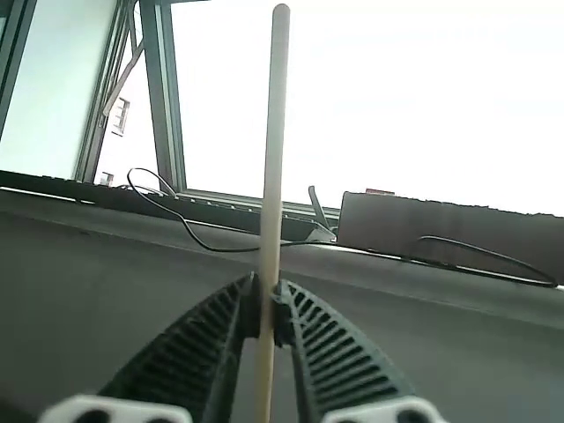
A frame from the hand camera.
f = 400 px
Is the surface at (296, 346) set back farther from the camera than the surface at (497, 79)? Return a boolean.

false

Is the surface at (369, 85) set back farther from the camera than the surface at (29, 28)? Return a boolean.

true

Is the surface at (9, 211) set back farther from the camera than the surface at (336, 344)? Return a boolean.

true

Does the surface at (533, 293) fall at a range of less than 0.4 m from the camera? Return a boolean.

true

